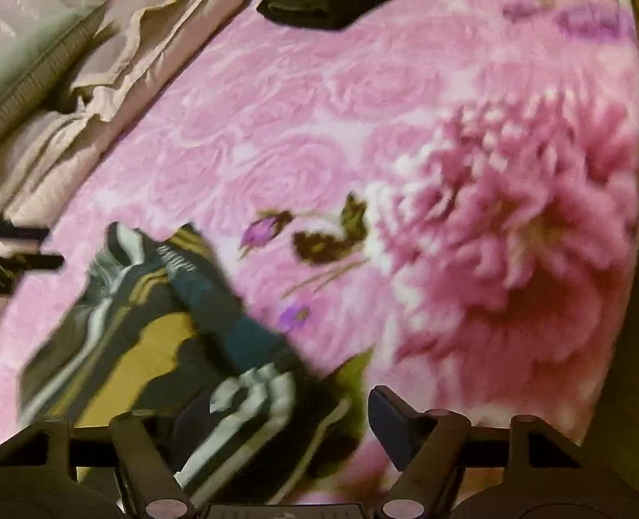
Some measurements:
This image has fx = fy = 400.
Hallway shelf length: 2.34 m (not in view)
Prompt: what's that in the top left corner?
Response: It's a green pillow.

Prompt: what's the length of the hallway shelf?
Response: The hallway shelf is 2.34 m long.

Prompt: How much distance lies between pixel (444,100) and pixel (60,179), point to point?
Response: 23.8 inches

Prompt: Compute the norm of the vector from pixel (554,6) to pixel (451,227).
Response: 9.8 inches

Prompt: When you look at this photo, can you tell me which of the two, pixel (567,214) or the beige quilt located at (135,48), is positioned farther away from the camera that took it?
Response: the beige quilt located at (135,48)

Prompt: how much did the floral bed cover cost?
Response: Can't tell from the photo.

Prompt: How far is the beige quilt located at (135,48) to the green pillow located at (32,68)?
Response: 7.6 inches

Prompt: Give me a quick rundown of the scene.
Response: The camera looks down at a pink floral bed cover with a striped piece of fabric lying crumpled on it. Beige bedding and a green pillow are at the upper left, and a dark folded item is at the top edge. Black gripper parts show along the bottom and at the left edge.

